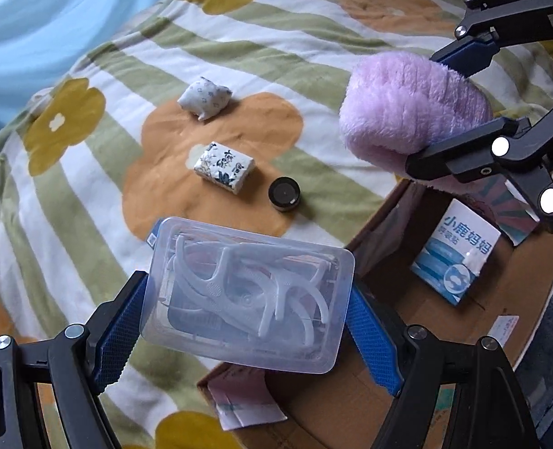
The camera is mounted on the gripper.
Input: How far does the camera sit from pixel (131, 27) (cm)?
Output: 58.6 cm
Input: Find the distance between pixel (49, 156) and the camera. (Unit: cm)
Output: 42.7 cm
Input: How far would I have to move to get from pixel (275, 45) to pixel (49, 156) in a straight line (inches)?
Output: 20.1 in
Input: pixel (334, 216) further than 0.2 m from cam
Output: Yep
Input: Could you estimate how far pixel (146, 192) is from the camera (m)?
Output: 0.369 m
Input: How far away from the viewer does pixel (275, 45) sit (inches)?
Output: 16.3 in
